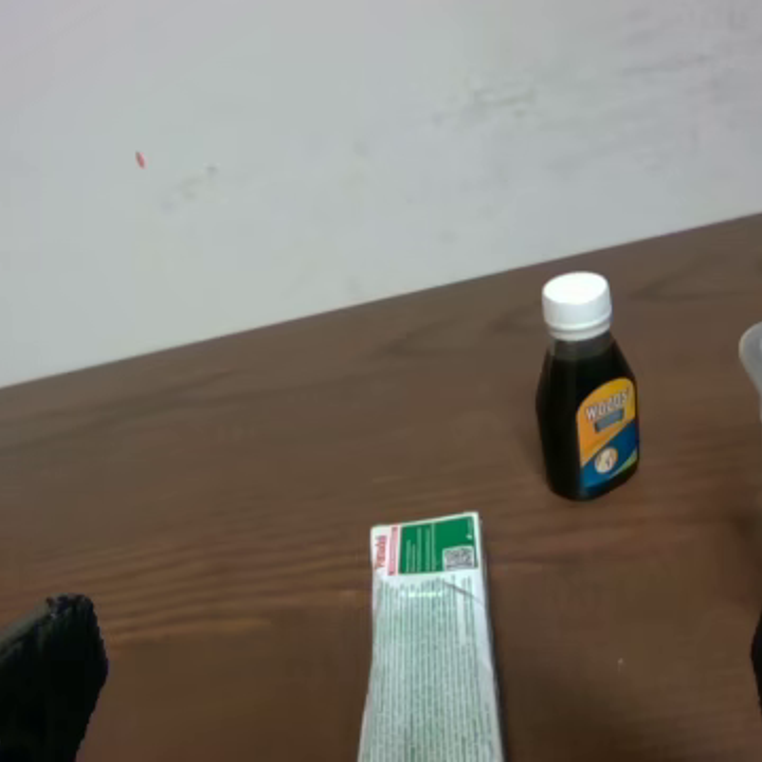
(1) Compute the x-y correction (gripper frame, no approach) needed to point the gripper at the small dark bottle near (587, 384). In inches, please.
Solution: Go 3.2 inches to the right and 2.6 inches down.
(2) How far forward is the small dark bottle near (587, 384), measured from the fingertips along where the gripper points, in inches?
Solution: Looks like 8.4 inches.
